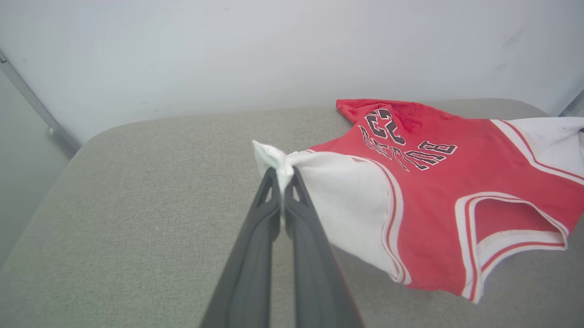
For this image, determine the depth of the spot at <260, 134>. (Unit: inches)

Roughly 16.4 inches.

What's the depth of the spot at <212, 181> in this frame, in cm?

About 33.2 centimetres.

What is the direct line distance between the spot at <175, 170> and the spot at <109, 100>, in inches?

Roughly 17.3 inches.

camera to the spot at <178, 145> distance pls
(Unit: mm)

396 millimetres from the camera.

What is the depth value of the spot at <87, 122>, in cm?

63.0 centimetres or so.

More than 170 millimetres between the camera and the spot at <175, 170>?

yes

